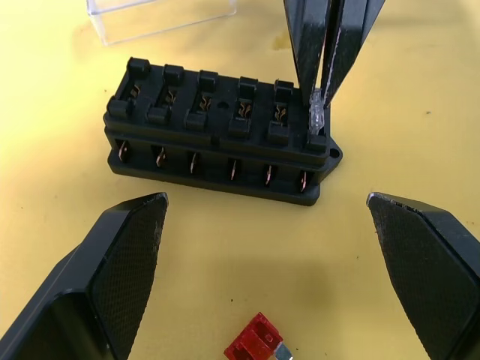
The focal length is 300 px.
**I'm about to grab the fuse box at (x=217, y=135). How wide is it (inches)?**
2.0 inches

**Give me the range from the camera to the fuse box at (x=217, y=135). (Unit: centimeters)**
11.9 centimeters

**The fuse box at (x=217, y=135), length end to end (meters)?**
0.108 meters

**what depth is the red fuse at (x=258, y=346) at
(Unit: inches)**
4.4 inches

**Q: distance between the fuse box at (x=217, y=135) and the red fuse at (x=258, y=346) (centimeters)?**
8.3 centimeters

